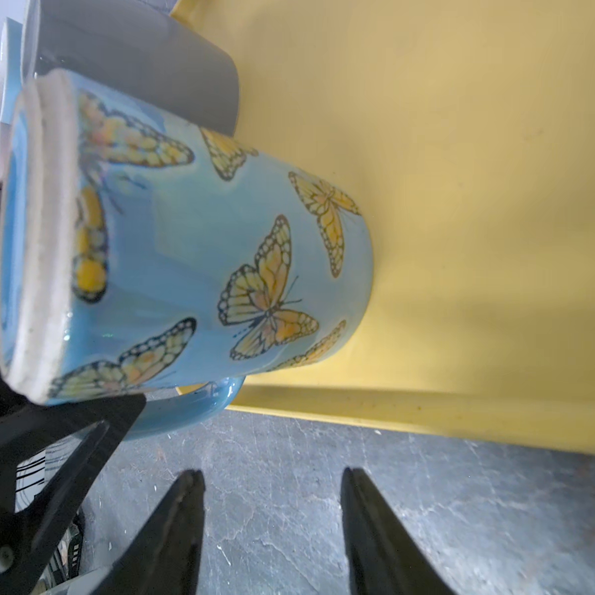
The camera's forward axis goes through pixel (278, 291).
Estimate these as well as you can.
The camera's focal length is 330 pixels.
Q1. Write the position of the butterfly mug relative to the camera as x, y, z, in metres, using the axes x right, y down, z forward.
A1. -0.020, -0.008, 0.078

